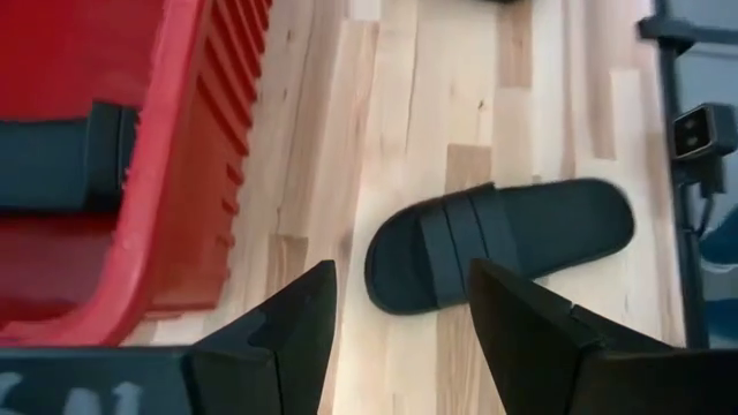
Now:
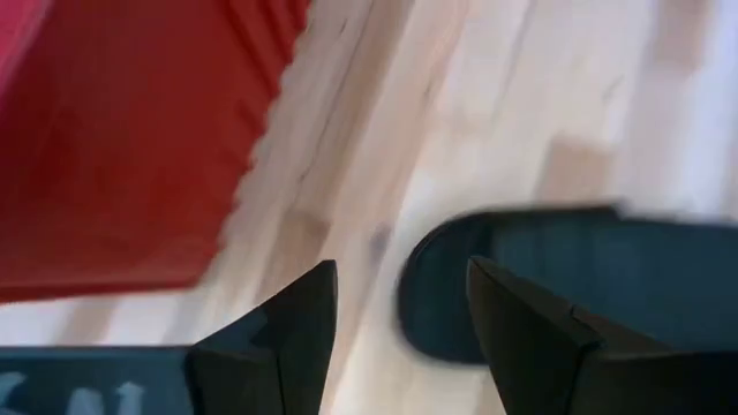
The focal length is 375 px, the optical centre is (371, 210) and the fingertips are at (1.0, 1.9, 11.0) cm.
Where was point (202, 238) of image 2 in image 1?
[213, 271]
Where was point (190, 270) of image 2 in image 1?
[208, 297]
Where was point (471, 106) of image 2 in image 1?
[390, 134]
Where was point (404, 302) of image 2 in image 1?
[372, 279]
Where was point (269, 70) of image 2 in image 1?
[238, 136]
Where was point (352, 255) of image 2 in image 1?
[328, 257]
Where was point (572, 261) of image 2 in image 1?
[471, 225]
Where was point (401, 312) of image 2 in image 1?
[372, 286]
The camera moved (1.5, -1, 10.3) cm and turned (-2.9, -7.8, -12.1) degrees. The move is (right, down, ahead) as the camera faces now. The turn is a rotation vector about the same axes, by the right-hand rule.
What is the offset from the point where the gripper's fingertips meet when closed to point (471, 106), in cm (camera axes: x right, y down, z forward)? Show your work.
Same point in image 1: (390, 134)
Lens distortion: small
Without the rotation = (390, 134) rotated by (2.9, 7.8, 12.1) degrees = (460, 124)
Disparity in y = 124 - 106 = 18 px
Pixels from centre = 124 - 210 = -86 px
Depth = (focal length · move down - pixels from centre · move ahead) / disparity = (375 · (-1) - (-86) · 10.3) / 18 = (-375 - (-885.8)) / 18 = 510.8 / 18 = 28.4 cm
Right of the camera = (x - centre x) · depth / focal length = (471 - 371) · 28.4 / 375 = 7.6 cm
Down from the camera = (y - centre y) · depth / focal length = (106 - 210) · 28.4 / 375 = -7.9 cm
Offset = (right, down, depth) - fingertips = (7.6, -7.9, 28.4) - (1.0, 1.9, 11.0) = (6.6, -9.8, 17.4) cm
Between the fingers? no
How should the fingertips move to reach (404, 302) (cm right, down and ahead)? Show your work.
Same point in image 1: (372, 279)
Lens distortion: small
Without the rotation = (372, 279) rotated by (2.9, 7.8, 12.1) degrees = (410, 264)
Disparity in y = 264 - 302 = -38 px
Pixels from centre = 264 - 210 = 54 px
Depth = (focal length · move down - pixels from centre · move ahead) / disparity = (375 · (-1) - 54 · 10.3) / (-38) = (-375 - 556.2) / (-38) = -931.2 / (-38) = 24.5 cm
Right of the camera = (x - centre x) · depth / focal length = (404 - 371) · 24.5 / 375 = 2.2 cm
Down from the camera = (y - centre y) · depth / focal length = (302 - 210) · 24.5 / 375 = 6.0 cm
Offset = (right, down, depth) - fingertips = (2.2, 6.0, 24.5) - (1.0, 1.9, 11.0) = (1.2, 4.1, 13.5) cm
Between the fingers? no
